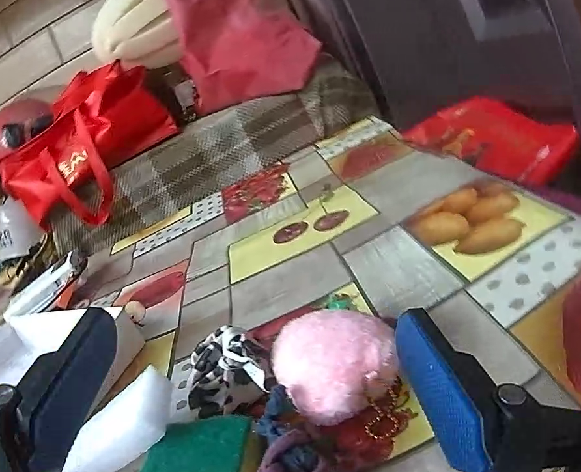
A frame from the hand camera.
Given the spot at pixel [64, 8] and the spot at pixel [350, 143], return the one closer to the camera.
The spot at pixel [350, 143].
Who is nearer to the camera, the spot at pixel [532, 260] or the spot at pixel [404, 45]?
The spot at pixel [532, 260].
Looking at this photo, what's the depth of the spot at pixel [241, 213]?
About 54.6 cm.
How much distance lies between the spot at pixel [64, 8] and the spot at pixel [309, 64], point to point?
About 78.9 cm.
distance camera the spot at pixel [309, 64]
About 67.6 cm.
